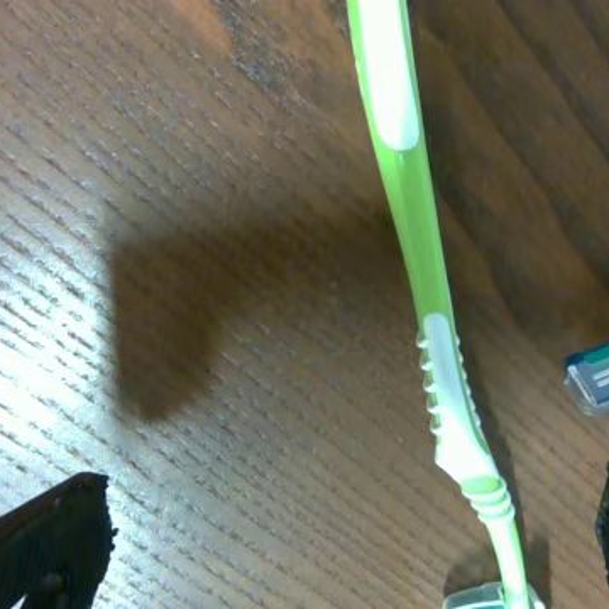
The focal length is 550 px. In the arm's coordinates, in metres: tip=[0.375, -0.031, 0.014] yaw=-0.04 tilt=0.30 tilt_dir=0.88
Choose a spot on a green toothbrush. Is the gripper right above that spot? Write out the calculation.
Green toothbrush: pixel (459, 425)
Where the gripper would land: (319, 438)
Offset right in the picture ≈ 0.030 m
Offset up in the picture ≈ 0.003 m
Picture right, in the arm's axes = (cos(yaw), sin(yaw)) = (cos(-0.04), sin(-0.04)) = (0.999, -0.040)
Picture up, in the arm's axes = (-sin(yaw), cos(yaw)) = (0.040, 0.999)
Move = offset right × picture right + offset up × picture up = 0.030 × (0.999, -0.040) + 0.003 × (0.040, 0.999) = (0.030, 0.002) m
Goal = tip + move = (0.375, -0.031) + (0.030, 0.002) = (0.405, -0.029) m
Length of the move = √(0.030² + 0.002²) = 0.030 m
Lined up (within 0.02 m)? 0.030 ≥ 0.02, so no
